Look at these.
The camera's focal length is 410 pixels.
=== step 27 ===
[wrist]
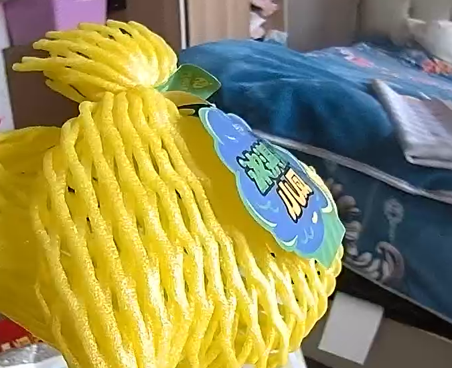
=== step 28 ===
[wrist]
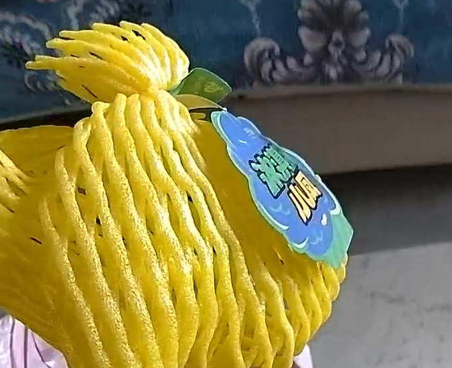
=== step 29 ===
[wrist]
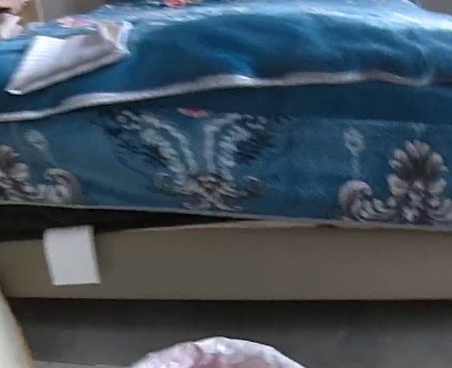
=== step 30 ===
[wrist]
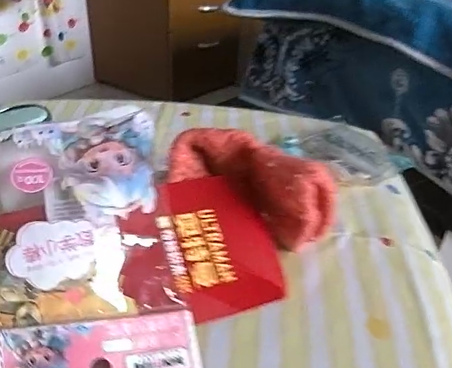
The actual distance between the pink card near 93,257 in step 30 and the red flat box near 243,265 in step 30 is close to 82 millimeters.
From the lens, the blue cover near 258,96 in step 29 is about 494 millimeters away.
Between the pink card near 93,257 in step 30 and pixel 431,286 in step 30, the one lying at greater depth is pixel 431,286 in step 30.
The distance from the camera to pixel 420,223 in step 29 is 570 millimeters.
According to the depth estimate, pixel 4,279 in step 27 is 88 millimeters from the camera.
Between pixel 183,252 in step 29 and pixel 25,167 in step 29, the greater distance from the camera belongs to pixel 183,252 in step 29.
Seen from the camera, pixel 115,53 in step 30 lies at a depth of 1541 millimeters.
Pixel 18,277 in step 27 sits 88 millimeters from the camera.
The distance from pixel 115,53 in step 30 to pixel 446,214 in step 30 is 1357 millimeters.
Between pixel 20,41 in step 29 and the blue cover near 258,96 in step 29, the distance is 523 millimeters.
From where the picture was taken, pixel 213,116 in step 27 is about 127 millimeters away.
